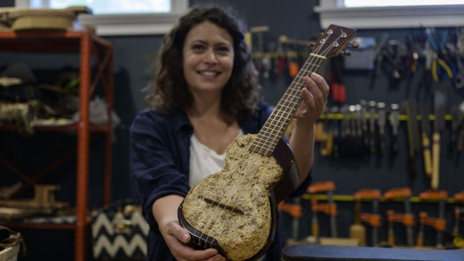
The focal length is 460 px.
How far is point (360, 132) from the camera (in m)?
3.199
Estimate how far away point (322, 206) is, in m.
3.238
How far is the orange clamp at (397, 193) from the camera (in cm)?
315.6
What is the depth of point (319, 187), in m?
3.223
